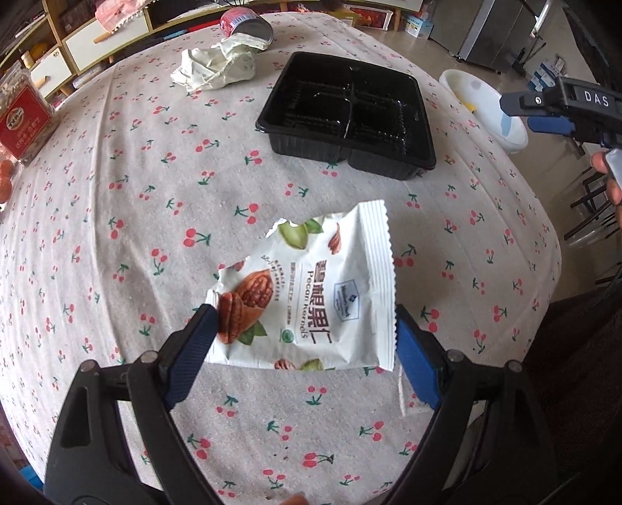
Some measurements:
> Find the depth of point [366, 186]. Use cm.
Around 15.3 centimetres.
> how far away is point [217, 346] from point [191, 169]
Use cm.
Around 11.9 centimetres.
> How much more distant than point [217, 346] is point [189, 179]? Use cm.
Around 4.4 centimetres.
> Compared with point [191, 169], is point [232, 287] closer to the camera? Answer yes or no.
Yes.
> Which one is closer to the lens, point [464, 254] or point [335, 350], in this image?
Point [335, 350].
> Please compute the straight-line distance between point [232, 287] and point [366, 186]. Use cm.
Around 10.6 centimetres.
